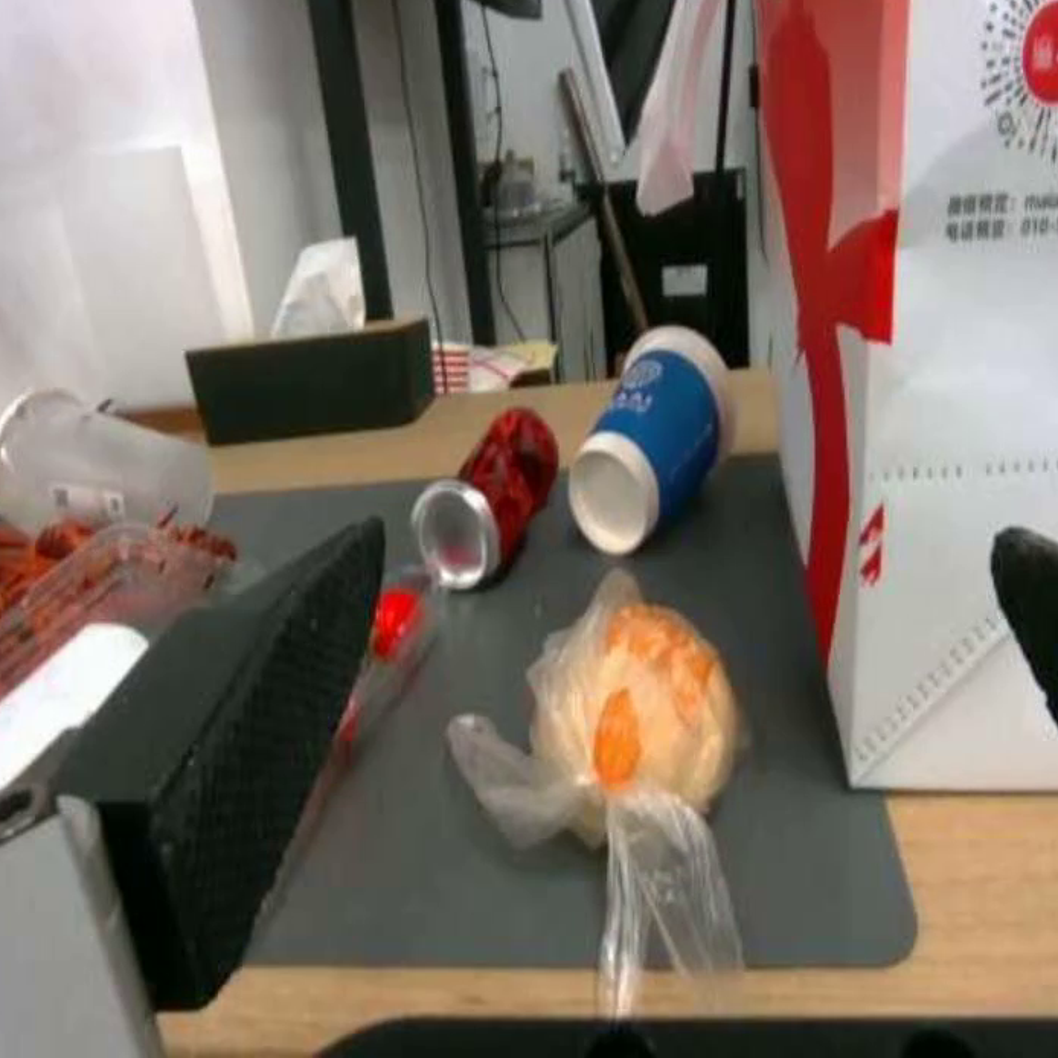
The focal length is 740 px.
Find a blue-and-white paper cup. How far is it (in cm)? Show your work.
Location: (663, 430)
Edge pixels: (600, 416), (708, 472)
Size in pixels = sqrt((708 - 600)**2 + (472 - 416)**2) = 122 px
Actual size ~ 8.2 cm
Distance = focal length * actual size / size in pixels = 740 * 8.2 / 122 = 49.7 cm
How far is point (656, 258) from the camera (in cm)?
277.3
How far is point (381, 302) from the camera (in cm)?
100.2
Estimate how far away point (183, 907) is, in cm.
7.0
